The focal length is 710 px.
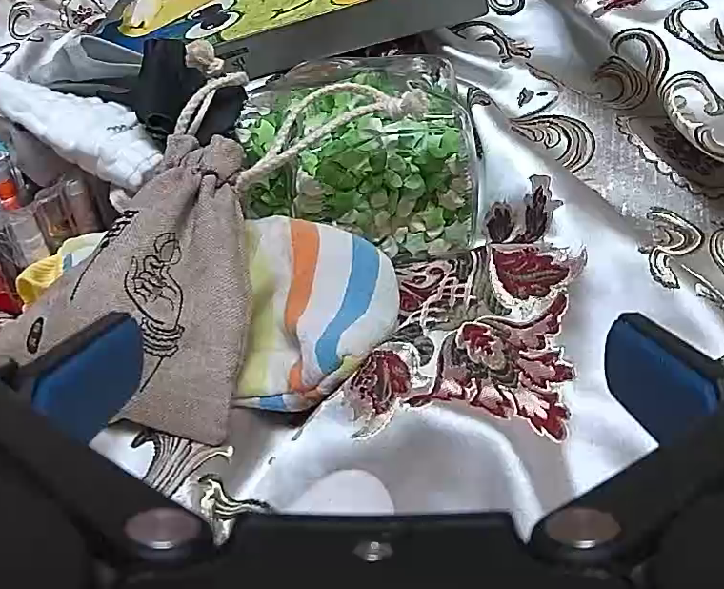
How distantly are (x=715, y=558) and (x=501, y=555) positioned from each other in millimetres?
19

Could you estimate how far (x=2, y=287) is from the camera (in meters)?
0.258

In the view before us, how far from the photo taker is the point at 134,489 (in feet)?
0.224

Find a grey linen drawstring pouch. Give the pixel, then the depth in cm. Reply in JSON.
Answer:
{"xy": [183, 283], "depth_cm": 19.2}

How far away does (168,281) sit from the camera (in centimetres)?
19.1

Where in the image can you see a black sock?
(173,88)

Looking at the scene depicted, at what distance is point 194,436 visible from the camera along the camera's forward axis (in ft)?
0.610

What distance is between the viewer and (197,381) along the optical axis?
186 millimetres

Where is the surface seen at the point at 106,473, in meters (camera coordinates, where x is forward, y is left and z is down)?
(0.070, 0.027, 0.020)

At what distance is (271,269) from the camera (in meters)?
0.199

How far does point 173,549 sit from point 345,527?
1.6 centimetres

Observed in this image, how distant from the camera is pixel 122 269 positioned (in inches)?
7.31

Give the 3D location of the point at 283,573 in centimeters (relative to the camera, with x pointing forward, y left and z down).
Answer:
(5.7, 0.7, 2.4)

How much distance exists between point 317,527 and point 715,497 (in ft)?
0.124

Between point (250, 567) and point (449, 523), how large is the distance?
0.062 ft

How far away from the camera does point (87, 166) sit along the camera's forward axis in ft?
0.796
